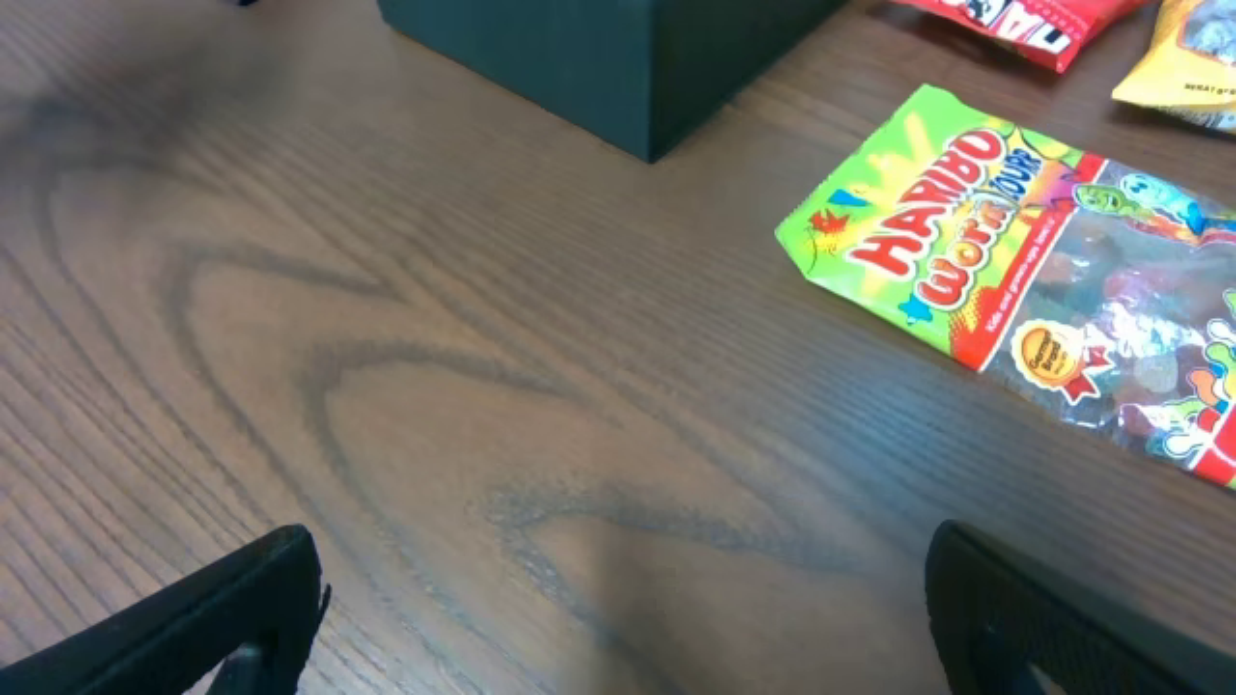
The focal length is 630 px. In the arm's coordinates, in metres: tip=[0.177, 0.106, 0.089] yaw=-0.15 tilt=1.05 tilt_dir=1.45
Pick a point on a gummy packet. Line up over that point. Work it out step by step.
Gummy packet: pixel (1045, 261)
Where the gripper would land: (627, 675)
Gap right in the image: about 0.155 m
Gap up in the image: about 0.133 m
Image right, in the arm's axes = (cos(yaw), sin(yaw)) = (cos(-0.15), sin(-0.15)) = (0.989, -0.149)
Image up, in the arm's axes = (-sin(yaw), cos(yaw)) = (0.149, 0.989)
Move = gap right * image right + gap up * image up = 0.155 * (0.989, -0.149) + 0.133 * (0.149, 0.989) = (0.173, 0.108) m
New position = tip + move = (0.177, 0.106) + (0.173, 0.108) = (0.350, 0.214) m
Distance to move = sqrt(0.173^2 + 0.108^2) = 0.204 m
Lined up already (within 0.02 m)? 0.204 >= 0.02, so no
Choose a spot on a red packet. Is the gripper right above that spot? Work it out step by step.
Red packet: pixel (1045, 27)
Where the gripper would land: (627, 675)
Gap right in the image: about 0.213 m
Gap up in the image: about 0.288 m
Image right, in the arm's axes = (cos(yaw), sin(yaw)) = (cos(-0.15), sin(-0.15)) = (0.989, -0.149)
Image up, in the arm's axes = (-sin(yaw), cos(yaw)) = (0.149, 0.989)
Move = gap right * image right + gap up * image up = 0.213 * (0.989, -0.149) + 0.288 * (0.149, 0.989) = (0.254, 0.253) m
New position = tip + move = (0.177, 0.106) + (0.254, 0.253) = (0.431, 0.359) m
Distance to move = sqrt(0.254^2 + 0.253^2) = 0.359 m
Lined up (within 0.02 m)? 0.359 >= 0.02, so no
